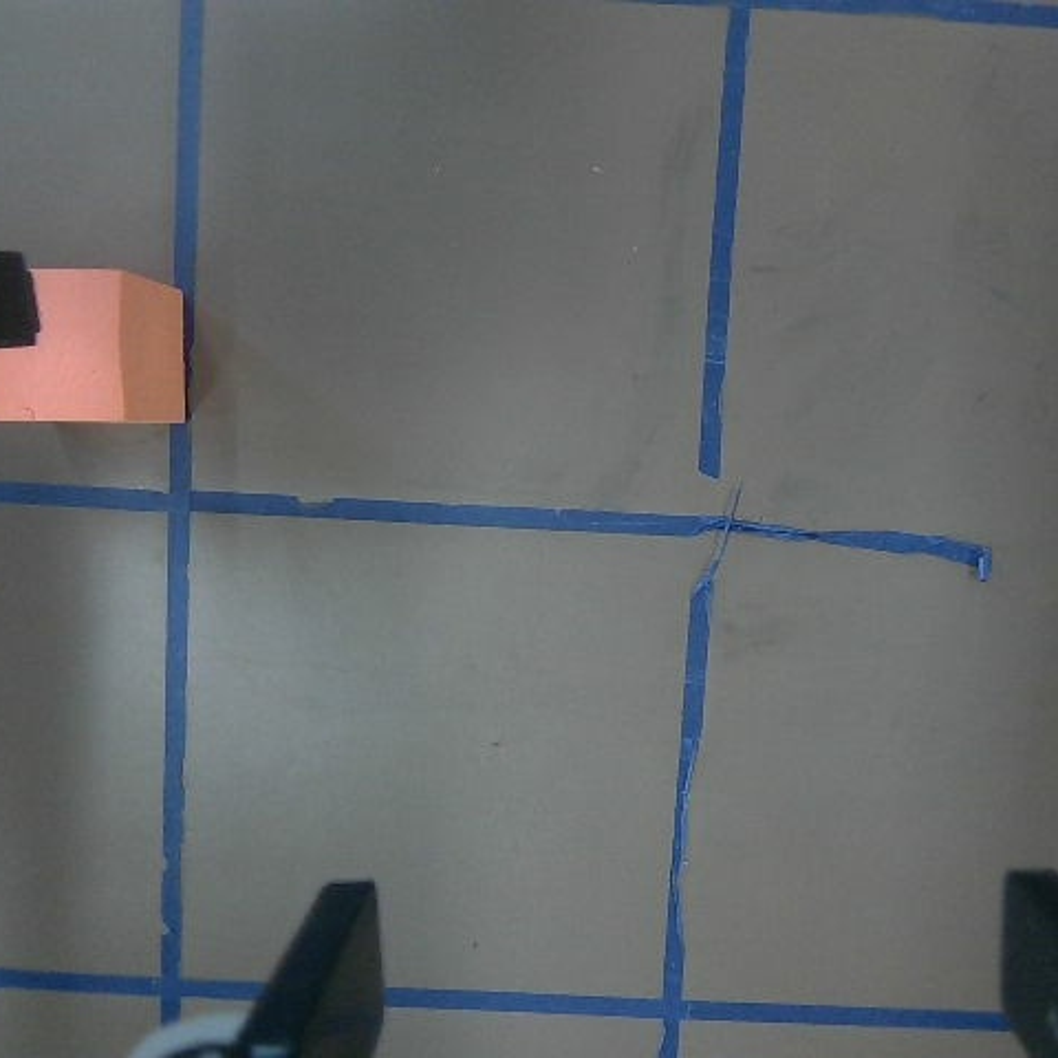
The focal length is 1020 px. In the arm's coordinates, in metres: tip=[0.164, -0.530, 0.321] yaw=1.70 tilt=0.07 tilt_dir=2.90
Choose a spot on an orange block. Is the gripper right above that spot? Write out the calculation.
Orange block: at (102, 362)
Where the gripper would land: (622, 630)
Error right in the image ≈ -0.208 m
Error up in the image ≈ 0.123 m
Image right, in the arm's axes = (cos(yaw), sin(yaw)) = (cos(1.70), sin(1.70)) = (-0.129, 0.992)
Image up, in the arm's axes = (-sin(yaw), cos(yaw)) = (-0.992, -0.129)
Move = error right × image right + error up × image up = -0.208 × (-0.129, 0.992) + 0.123 × (-0.992, -0.129) = (-0.095, -0.222) m
New position = tip + move = (0.164, -0.530) + (-0.095, -0.222) = (0.069, -0.752) m
Distance to move = √((-0.095)² + (-0.222)²) = 0.241 m
Lined up (within 0.02 m)? 0.241 ≥ 0.02, so no
